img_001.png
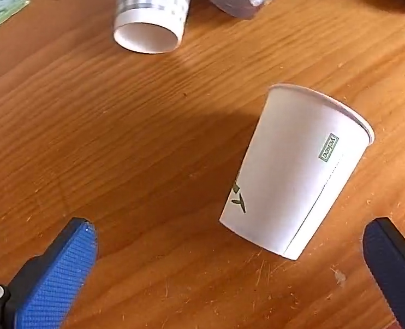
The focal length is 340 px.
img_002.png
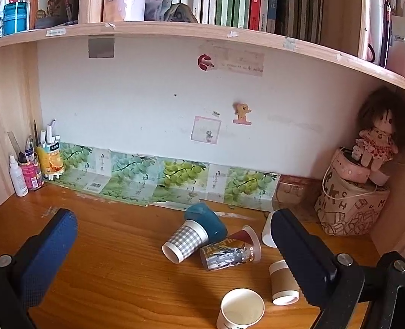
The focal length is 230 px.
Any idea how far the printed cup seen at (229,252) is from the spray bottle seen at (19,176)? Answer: About 61.2 centimetres
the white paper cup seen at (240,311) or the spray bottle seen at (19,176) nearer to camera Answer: The white paper cup
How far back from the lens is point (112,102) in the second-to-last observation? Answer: About 26.6 centimetres
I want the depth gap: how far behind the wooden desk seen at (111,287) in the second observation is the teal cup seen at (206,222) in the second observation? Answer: About 13.6 centimetres
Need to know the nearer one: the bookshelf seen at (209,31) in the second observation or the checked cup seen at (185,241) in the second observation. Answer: The bookshelf
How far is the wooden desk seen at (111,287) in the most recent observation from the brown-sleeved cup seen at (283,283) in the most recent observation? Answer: About 34.0 centimetres
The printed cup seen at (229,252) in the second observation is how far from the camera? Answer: About 45.1 centimetres
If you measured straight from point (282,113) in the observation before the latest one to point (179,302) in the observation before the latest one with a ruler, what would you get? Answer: About 14.3 centimetres
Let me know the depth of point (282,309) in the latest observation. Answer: About 39.4 centimetres
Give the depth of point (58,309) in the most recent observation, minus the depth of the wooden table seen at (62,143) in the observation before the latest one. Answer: 4.8 centimetres
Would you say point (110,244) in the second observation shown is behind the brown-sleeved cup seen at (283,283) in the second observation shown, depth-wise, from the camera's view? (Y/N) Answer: Y
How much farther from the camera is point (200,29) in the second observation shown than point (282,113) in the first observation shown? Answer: 7.1 centimetres
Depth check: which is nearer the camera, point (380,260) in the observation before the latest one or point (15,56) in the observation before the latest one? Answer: Point (380,260) in the observation before the latest one
